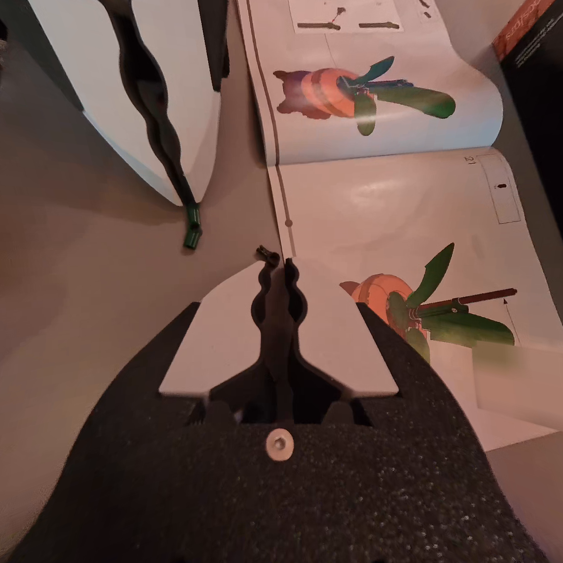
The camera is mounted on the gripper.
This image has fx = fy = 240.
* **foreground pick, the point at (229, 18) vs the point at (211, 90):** The point at (211, 90)
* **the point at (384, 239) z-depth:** 15.9 cm
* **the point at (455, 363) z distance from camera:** 14.5 cm
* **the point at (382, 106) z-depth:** 16.5 cm
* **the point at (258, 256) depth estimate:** 14.9 cm
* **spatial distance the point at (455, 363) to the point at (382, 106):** 17.7 cm
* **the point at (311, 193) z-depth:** 16.1 cm
